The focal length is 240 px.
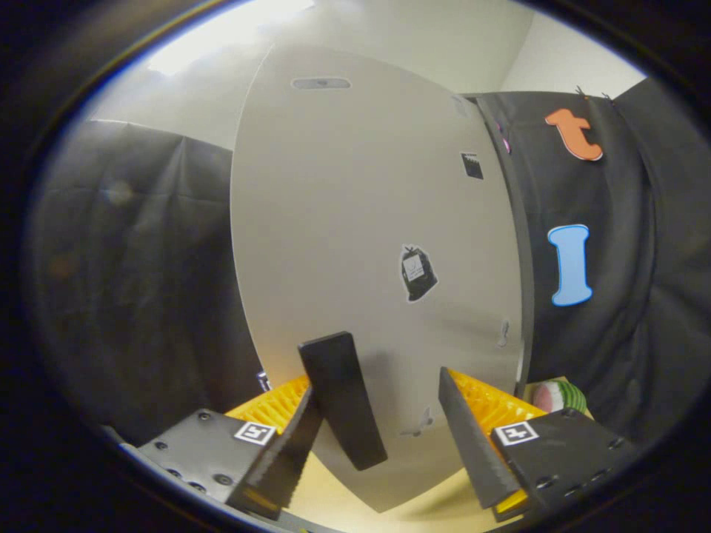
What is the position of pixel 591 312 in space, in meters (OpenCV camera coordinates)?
(0.806, 0.175, 0.526)

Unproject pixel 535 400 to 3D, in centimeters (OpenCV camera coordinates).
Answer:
(54.8, 49.0, 48.8)

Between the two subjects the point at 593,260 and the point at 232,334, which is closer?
the point at 593,260

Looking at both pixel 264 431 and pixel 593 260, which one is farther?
pixel 593 260

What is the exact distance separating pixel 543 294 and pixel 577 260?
183mm

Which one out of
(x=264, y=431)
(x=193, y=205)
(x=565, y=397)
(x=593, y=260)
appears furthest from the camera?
(x=193, y=205)

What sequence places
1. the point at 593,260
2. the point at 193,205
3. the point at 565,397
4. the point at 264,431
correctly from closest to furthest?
the point at 264,431 → the point at 565,397 → the point at 593,260 → the point at 193,205

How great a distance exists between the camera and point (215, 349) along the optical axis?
79.6 centimetres

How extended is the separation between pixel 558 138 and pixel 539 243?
1.592 feet

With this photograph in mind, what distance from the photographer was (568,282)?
1.887 ft

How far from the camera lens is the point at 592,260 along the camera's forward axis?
1.701 feet

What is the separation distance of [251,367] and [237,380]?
0.097 metres

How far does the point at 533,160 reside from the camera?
591mm

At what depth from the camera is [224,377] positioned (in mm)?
800

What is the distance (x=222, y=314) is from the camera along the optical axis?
33.10 inches

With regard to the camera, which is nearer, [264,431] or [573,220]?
[264,431]

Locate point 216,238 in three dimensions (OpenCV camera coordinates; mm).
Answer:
(-552, -128, 841)

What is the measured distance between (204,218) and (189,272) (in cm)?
23.0

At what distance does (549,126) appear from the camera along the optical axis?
519 millimetres

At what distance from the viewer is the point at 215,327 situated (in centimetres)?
80.9

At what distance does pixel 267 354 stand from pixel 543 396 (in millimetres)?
784

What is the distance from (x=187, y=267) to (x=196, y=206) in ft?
0.842

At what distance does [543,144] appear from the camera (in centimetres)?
55.4
